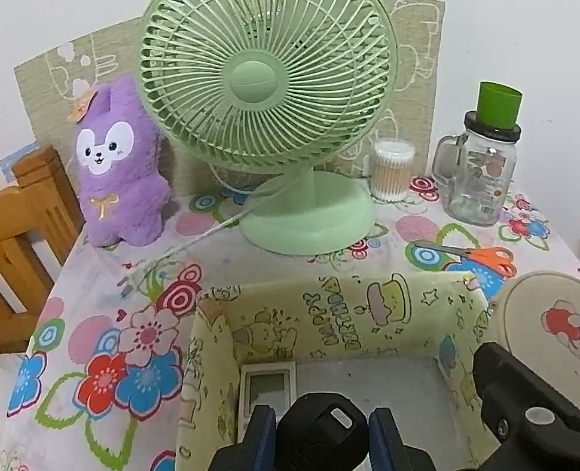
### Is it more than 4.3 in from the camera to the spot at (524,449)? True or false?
false

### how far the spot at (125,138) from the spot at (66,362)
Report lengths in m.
0.267

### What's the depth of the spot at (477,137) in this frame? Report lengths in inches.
15.2

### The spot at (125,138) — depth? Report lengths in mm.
413

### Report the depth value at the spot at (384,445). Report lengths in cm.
7.9

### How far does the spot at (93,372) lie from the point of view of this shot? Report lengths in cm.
31.2

